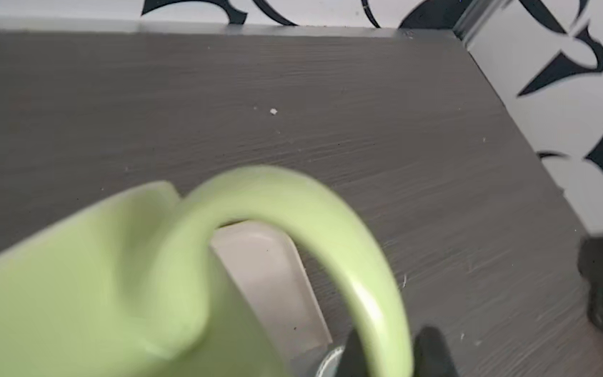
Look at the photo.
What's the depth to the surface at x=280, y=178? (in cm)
8.0 cm

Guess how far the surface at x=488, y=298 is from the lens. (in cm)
50.7 cm

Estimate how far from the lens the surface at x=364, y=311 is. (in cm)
7.7 cm

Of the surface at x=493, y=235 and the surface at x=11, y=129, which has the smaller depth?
the surface at x=11, y=129

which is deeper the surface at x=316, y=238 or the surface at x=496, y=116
the surface at x=496, y=116

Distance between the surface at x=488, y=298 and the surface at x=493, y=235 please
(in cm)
7.8 cm

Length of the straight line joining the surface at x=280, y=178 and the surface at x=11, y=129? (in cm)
40.3 cm

